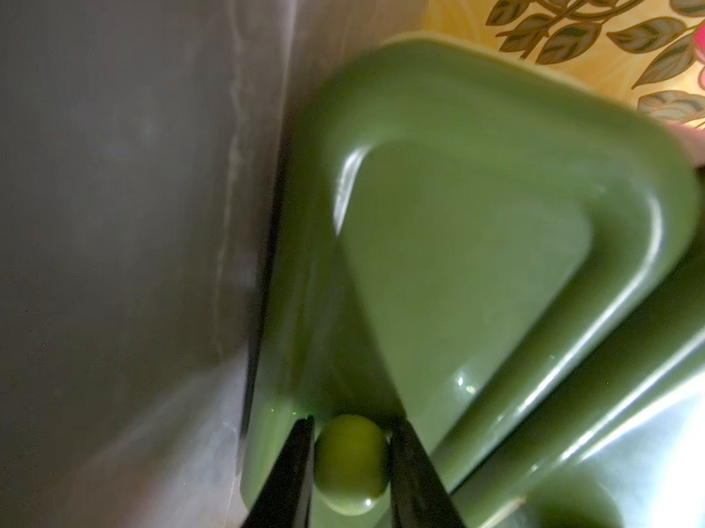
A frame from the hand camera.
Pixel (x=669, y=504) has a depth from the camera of 0.082 m.
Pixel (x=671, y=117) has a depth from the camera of 0.256 m.
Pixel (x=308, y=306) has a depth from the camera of 0.080 m.
